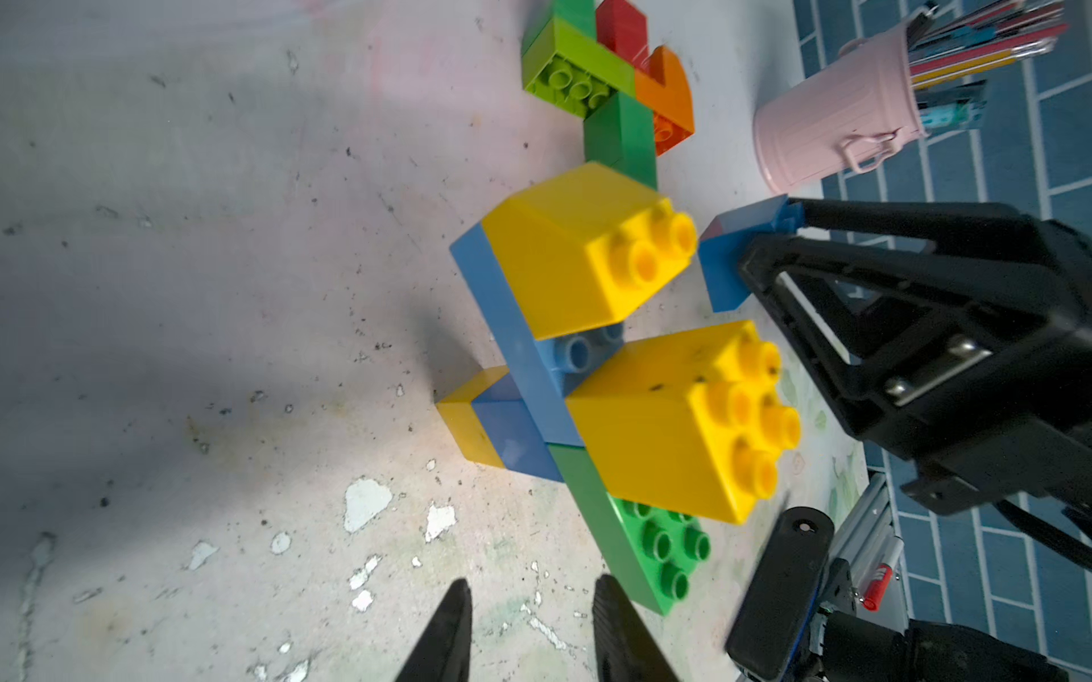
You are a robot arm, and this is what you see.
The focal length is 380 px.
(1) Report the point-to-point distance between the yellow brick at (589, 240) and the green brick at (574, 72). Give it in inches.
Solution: 8.1
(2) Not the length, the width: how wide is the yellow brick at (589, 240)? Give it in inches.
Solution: 1.6
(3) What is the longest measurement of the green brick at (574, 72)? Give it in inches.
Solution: 2.1
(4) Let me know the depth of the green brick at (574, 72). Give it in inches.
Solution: 8.8
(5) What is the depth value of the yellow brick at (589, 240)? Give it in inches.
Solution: 2.9
